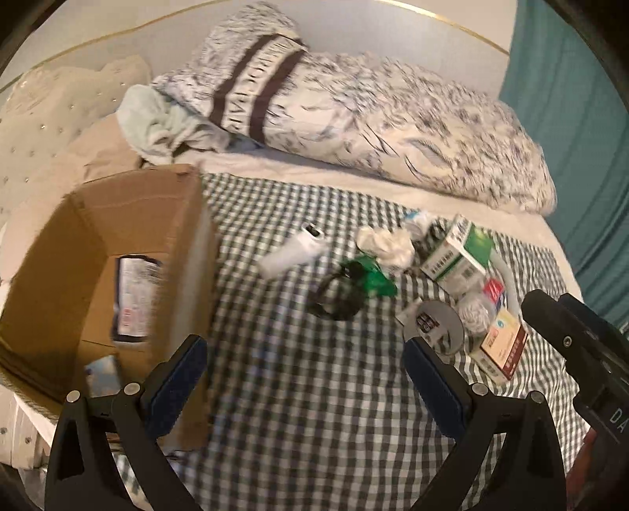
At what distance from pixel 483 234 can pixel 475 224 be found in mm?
188

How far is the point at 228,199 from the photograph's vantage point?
42.4cm

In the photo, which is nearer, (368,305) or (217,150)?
(368,305)

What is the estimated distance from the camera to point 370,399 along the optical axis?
0.775 feet

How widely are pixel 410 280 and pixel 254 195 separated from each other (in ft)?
1.03

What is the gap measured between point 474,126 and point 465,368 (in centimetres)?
67.0

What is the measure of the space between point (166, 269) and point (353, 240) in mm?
288

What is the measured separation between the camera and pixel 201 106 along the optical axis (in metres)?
0.40

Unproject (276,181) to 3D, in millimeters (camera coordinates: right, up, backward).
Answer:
(-58, 175, -461)

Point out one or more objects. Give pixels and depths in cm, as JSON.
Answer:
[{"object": "cardboard box", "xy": [129, 220], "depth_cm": 27.8}, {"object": "checked cloth", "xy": [298, 393], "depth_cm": 23.9}]

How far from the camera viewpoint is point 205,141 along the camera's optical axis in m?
0.53

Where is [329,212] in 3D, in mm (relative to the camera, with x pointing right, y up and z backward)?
(41, 99, -414)

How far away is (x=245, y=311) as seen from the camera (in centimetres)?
28.8

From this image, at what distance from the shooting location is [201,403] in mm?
200

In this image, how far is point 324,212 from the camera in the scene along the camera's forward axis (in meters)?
0.41

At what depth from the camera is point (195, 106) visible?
15.77 inches

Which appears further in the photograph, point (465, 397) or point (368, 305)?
point (368, 305)

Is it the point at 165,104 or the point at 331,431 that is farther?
the point at 165,104
